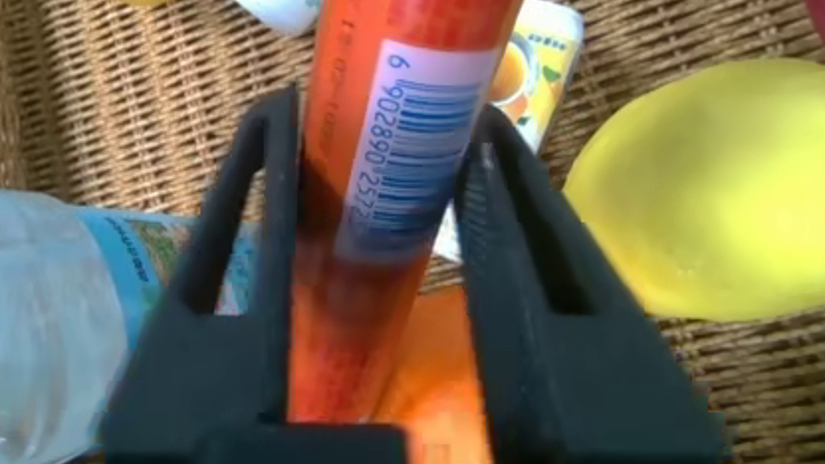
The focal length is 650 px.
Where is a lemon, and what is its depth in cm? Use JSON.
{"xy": [748, 181], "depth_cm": 14.4}
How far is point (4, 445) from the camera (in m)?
0.120
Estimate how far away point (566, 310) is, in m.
0.082
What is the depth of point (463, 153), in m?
0.103
